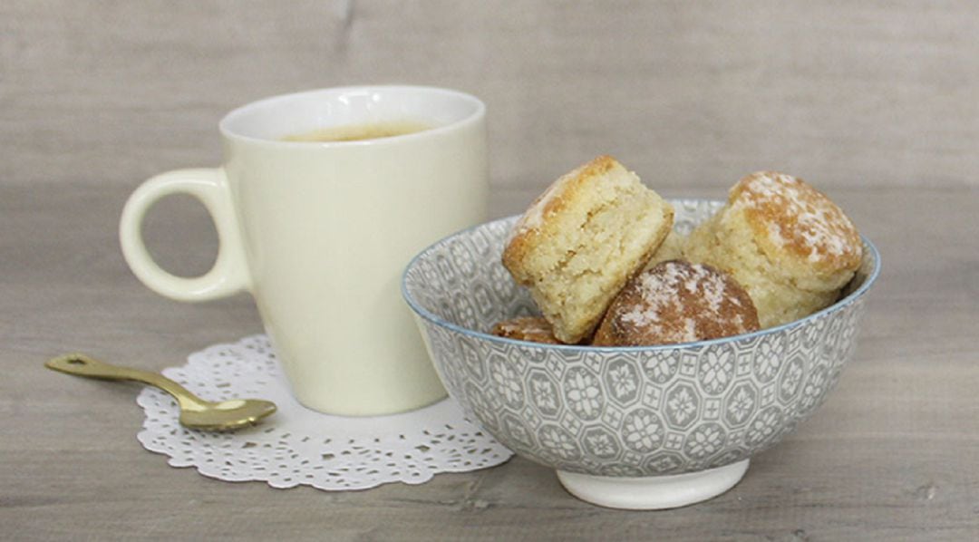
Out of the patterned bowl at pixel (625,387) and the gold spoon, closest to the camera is the patterned bowl.
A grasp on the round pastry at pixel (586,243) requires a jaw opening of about 49 millimetres.
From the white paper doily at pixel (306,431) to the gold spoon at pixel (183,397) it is 44 millimetres.
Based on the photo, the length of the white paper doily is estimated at 119 millimetres.
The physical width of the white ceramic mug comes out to 88 millimetres.
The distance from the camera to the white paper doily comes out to 667 millimetres.
